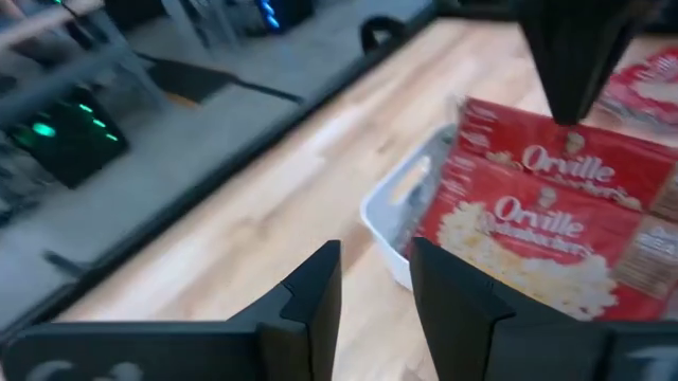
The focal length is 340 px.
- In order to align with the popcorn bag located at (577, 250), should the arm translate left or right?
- right
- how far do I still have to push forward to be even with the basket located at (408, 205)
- 191 mm
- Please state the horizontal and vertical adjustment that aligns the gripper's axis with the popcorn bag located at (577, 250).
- right by 151 mm; down by 61 mm
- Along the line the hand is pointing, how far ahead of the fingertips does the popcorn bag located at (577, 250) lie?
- 110 mm
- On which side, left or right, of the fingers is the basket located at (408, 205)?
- right
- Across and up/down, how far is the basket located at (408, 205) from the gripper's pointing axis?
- right by 49 mm; down by 61 mm
